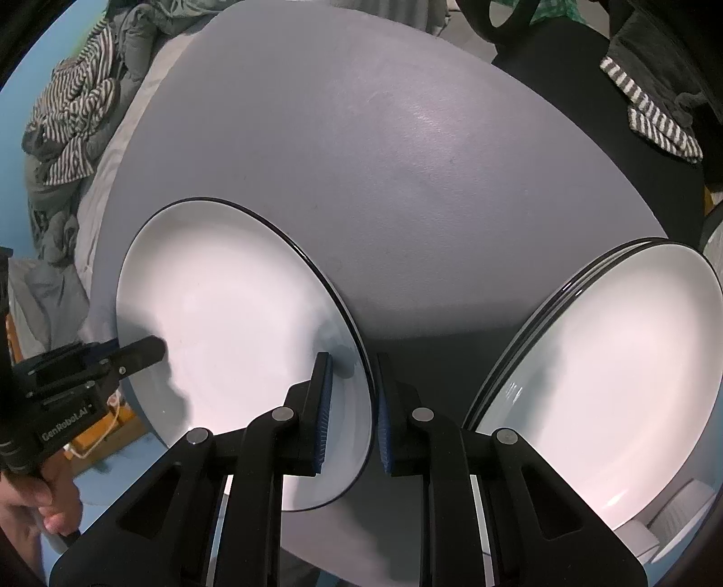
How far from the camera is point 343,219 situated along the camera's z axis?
0.112 m

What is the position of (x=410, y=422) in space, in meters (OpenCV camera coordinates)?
(0.017, 0.038, 0.072)

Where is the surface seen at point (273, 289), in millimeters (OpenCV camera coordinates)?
(-34, -1, 120)

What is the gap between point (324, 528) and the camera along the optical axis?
0.478 ft

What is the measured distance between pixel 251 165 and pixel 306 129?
0.032m

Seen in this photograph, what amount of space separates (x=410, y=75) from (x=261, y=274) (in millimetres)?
113

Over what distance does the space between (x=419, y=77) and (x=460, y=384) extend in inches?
5.40

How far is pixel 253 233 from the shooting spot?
0.111 meters

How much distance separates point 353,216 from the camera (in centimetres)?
11.1

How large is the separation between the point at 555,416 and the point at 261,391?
5.62 inches

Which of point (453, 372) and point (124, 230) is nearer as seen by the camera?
point (453, 372)

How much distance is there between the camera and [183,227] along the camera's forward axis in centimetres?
11.5

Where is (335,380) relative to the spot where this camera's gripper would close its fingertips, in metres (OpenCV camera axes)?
(-0.008, 0.002, -0.013)

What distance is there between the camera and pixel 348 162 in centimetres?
10.8

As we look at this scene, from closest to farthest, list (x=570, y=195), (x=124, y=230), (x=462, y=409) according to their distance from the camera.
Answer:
(x=570, y=195), (x=462, y=409), (x=124, y=230)

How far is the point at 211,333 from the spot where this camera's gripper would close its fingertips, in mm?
77

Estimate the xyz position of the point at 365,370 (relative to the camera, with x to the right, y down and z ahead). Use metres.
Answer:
(0.006, 0.032, 0.107)

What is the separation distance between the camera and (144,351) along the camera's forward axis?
5.22 inches

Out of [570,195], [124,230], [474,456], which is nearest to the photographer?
[474,456]

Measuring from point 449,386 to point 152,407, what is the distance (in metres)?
0.178

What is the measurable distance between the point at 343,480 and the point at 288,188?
13.4 centimetres

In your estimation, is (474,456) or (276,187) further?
(276,187)

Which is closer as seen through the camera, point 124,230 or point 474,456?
point 474,456

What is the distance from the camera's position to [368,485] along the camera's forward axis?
0.416 feet

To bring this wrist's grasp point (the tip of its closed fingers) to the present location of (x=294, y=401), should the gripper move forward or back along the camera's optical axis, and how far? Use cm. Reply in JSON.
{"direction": "back", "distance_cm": 4.3}

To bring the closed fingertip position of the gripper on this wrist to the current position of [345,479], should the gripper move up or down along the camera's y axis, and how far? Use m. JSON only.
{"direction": "down", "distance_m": 0.048}

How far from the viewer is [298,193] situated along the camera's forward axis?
11.6 cm
